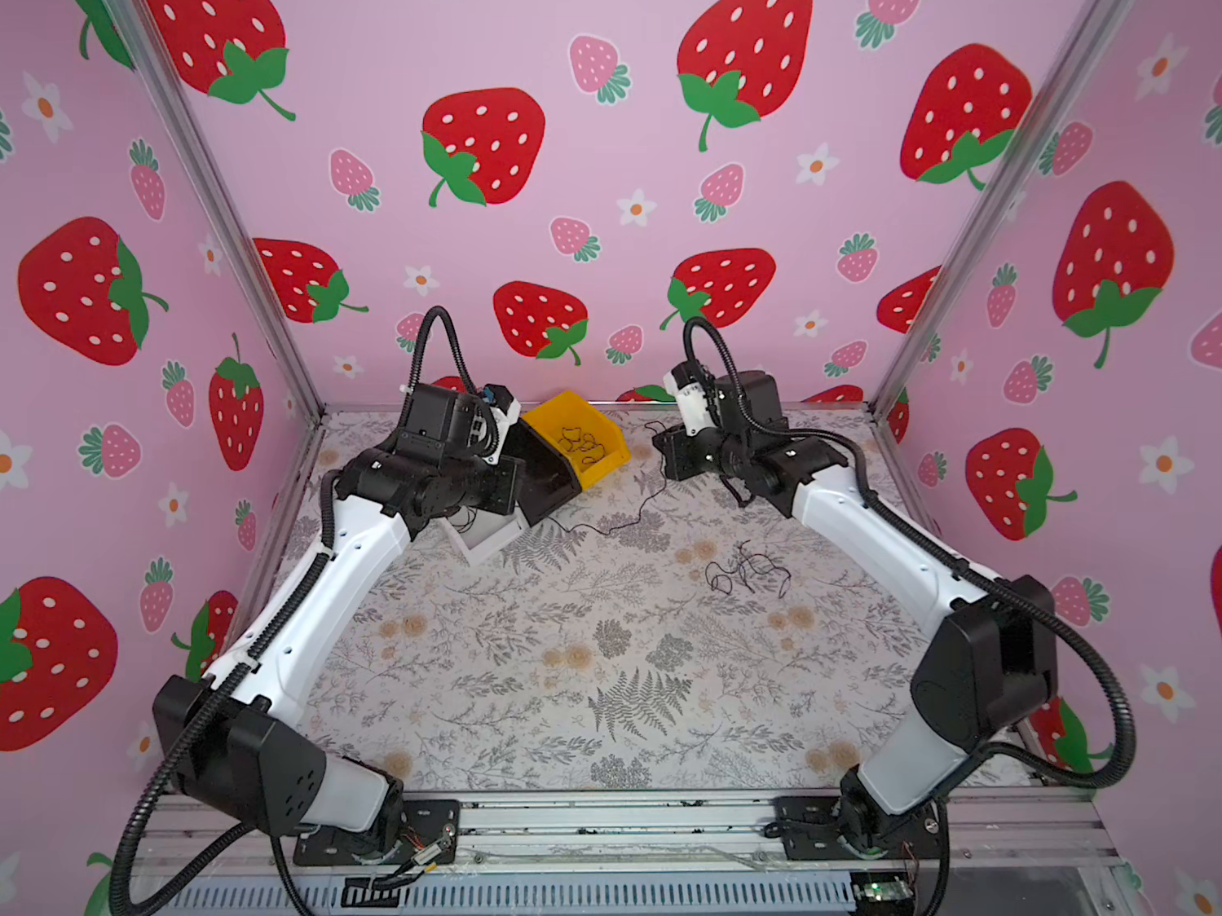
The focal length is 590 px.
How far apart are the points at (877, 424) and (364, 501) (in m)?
1.124
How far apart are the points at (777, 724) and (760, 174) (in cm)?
81.7
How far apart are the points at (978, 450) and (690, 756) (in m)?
0.684
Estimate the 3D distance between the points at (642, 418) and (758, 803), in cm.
70.6
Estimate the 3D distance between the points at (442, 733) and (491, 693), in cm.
8.5
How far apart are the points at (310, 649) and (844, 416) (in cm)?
112.6
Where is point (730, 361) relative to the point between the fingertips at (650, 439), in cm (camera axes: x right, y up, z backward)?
5.3, 7.4, 22.3
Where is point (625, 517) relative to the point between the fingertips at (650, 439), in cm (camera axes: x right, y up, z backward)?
-1.6, -13.0, -21.0
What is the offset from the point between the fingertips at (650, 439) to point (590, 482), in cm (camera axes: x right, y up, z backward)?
-7.8, -6.8, -22.6
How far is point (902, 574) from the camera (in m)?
0.506
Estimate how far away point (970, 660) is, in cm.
44.4
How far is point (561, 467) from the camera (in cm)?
104.9
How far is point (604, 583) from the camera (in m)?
0.986
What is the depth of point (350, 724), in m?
0.842
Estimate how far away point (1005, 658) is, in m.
0.493
